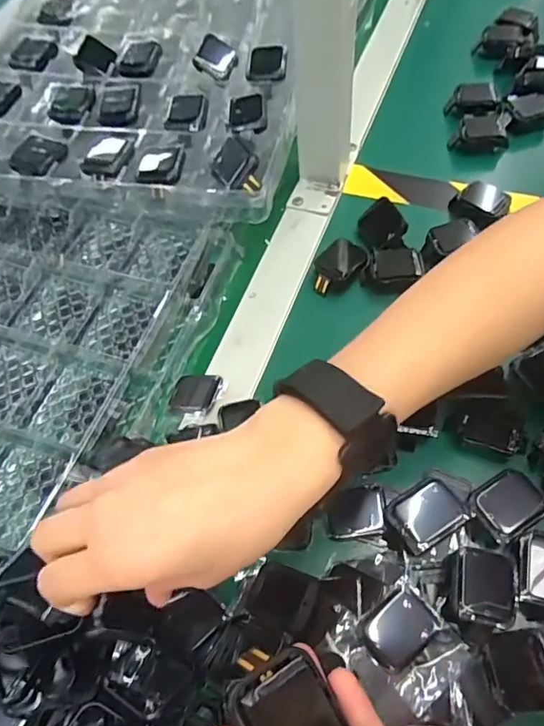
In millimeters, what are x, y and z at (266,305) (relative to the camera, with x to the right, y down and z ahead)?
(-1, -38, 400)

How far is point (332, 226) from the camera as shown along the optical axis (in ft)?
1.397

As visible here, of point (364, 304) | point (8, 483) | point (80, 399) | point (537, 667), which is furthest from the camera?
point (364, 304)

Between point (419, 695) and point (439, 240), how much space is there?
33.0 cm

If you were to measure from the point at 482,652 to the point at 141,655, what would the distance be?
0.193 m

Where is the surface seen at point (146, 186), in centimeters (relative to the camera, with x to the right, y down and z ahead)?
(-9.5, -12.8, 42.3)

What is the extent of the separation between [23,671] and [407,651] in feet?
0.673

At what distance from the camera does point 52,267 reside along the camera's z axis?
1.399ft

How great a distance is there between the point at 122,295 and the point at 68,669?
268 mm

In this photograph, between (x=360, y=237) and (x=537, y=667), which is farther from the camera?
(x=360, y=237)

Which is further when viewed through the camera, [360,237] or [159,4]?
[159,4]

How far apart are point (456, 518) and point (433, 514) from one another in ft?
0.046

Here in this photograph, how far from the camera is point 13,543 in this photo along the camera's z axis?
0.289 m

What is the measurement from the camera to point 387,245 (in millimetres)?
412

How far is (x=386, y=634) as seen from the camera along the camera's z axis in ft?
0.763

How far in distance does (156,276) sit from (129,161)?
10.3 centimetres

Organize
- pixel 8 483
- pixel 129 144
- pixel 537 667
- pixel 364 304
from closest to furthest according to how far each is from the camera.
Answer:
1. pixel 537 667
2. pixel 8 483
3. pixel 364 304
4. pixel 129 144

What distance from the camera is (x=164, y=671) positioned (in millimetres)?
241

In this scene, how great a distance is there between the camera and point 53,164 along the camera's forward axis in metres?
0.447

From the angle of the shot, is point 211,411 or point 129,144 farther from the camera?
point 129,144

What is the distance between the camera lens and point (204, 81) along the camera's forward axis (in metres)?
0.507

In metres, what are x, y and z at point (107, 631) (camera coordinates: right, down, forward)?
(-0.088, 0.146, 0.238)

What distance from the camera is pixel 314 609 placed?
0.248m
